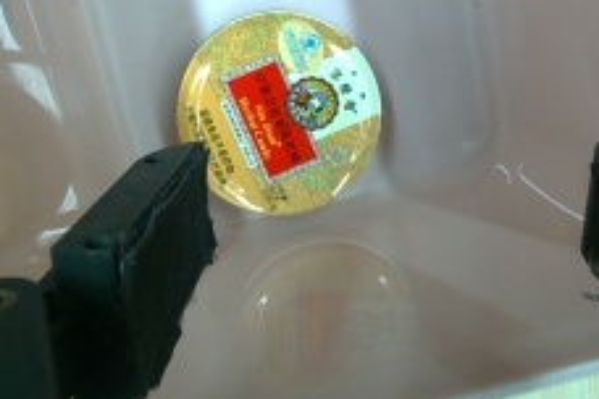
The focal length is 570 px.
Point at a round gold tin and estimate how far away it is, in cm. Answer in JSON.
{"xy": [279, 111], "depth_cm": 19.2}
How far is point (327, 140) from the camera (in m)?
0.196
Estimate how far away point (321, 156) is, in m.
0.197
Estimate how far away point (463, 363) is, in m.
0.116
